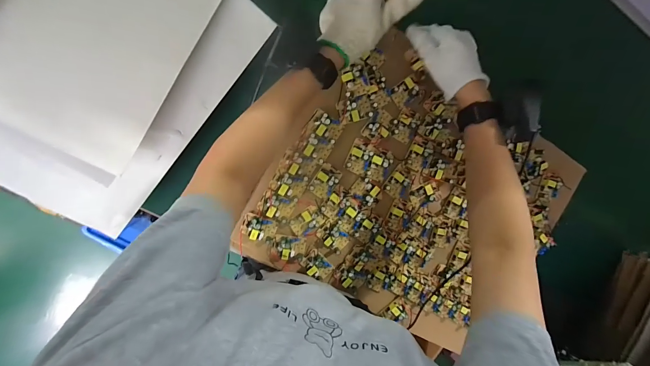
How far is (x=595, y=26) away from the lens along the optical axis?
25.25 inches

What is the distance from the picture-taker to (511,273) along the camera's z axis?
12.02 inches

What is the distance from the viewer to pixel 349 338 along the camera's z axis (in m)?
0.294

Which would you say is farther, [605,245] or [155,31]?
[605,245]

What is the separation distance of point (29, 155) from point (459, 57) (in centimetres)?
58.6

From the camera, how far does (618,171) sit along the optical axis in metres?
0.704

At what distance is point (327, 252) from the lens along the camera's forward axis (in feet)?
1.574

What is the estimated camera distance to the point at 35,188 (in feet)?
1.325

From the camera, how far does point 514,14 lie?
0.619 meters

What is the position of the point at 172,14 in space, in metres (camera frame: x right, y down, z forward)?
(-0.218, -0.241, 0.418)

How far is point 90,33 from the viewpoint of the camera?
15.01 inches

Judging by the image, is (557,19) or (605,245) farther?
(605,245)

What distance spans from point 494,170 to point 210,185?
0.323 metres

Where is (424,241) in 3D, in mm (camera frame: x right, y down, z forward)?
(168, 99, 495)

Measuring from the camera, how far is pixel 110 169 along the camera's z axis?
15.94 inches

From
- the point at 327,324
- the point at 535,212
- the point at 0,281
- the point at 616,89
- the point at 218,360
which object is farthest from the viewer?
the point at 0,281

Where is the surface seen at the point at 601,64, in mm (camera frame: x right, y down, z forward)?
(662, -284, 700)

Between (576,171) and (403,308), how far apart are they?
39.8 centimetres

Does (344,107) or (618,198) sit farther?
(618,198)

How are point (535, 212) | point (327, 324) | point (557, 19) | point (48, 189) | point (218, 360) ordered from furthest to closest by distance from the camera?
point (557, 19)
point (535, 212)
point (48, 189)
point (327, 324)
point (218, 360)

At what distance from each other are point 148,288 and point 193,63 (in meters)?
0.328

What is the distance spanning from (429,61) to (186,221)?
357mm

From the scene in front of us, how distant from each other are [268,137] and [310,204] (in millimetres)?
167
